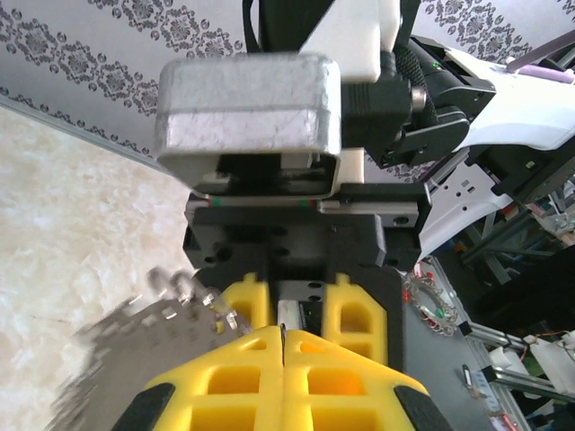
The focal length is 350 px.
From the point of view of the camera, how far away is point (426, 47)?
9.48 inches

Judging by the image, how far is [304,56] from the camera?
7.8 cm

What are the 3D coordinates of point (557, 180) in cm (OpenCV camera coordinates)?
(28.4, -3.9, 36.0)

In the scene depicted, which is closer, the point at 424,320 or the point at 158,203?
the point at 158,203

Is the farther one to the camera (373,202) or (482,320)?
(482,320)

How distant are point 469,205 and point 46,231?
0.508 metres

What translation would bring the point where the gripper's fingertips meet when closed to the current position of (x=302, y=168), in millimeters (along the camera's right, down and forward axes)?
(5, -49, 8)

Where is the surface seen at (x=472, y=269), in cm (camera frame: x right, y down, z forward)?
(194.5, 52.4, 358.1)

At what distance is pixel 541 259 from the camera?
3134 mm

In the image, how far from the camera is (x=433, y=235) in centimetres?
43.9

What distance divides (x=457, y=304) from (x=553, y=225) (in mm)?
2545

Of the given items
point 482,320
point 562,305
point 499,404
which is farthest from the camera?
point 482,320

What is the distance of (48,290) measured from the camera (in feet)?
1.253

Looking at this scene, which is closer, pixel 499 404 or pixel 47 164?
pixel 47 164

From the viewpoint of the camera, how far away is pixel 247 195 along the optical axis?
132mm

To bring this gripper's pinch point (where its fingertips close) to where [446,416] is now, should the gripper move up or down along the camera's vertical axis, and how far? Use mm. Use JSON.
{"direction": "down", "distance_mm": 314}

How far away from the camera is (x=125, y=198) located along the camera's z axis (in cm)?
53.2

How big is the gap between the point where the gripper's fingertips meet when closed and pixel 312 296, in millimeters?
83

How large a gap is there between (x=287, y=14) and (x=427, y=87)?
9.9 cm

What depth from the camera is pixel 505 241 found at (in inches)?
132.60

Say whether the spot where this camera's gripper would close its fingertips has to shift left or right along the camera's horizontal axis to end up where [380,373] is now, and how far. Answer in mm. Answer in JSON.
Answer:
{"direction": "right", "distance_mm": 19}

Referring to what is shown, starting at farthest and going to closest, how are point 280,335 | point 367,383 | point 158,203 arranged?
point 158,203 > point 280,335 > point 367,383

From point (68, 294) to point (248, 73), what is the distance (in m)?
0.405

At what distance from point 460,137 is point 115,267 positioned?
0.411m

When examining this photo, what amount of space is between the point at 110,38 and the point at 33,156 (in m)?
0.221

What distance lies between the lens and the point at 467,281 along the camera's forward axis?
338.7cm

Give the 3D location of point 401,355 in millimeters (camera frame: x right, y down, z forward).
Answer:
(38, 44, 112)
